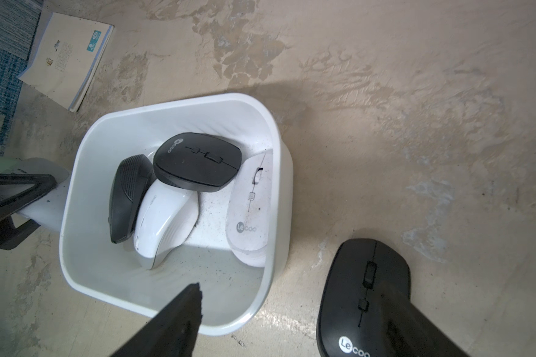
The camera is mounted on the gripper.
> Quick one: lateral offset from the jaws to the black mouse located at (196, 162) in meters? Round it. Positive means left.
+0.09
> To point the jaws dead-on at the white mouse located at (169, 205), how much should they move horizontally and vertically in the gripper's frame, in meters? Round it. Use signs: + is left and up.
+0.13, -0.03
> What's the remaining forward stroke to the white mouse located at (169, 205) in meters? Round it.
0.12
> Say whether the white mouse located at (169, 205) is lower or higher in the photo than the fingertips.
higher
